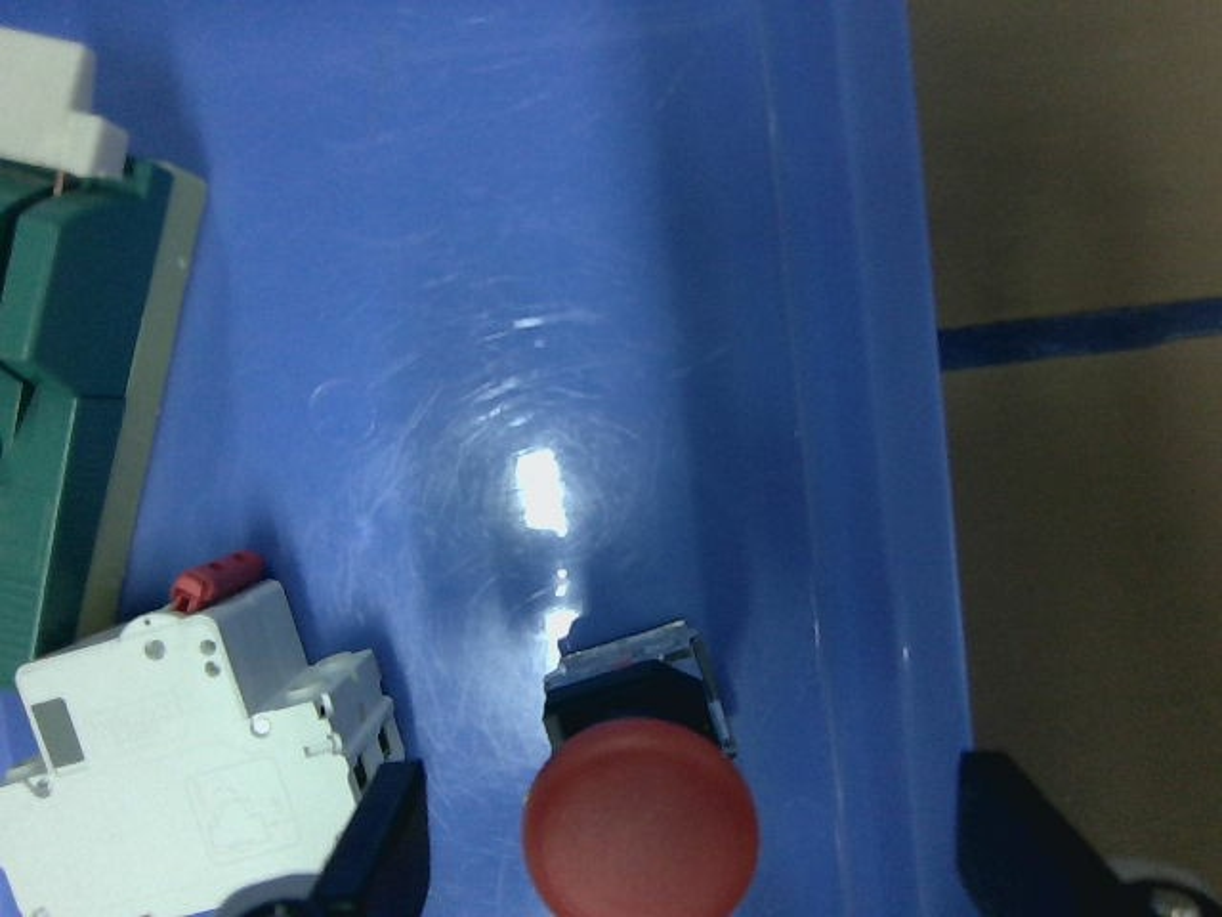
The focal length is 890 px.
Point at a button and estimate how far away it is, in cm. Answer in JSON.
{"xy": [642, 830], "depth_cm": 14.2}
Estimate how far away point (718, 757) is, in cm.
14.4
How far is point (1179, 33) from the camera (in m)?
0.201
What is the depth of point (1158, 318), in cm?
20.6
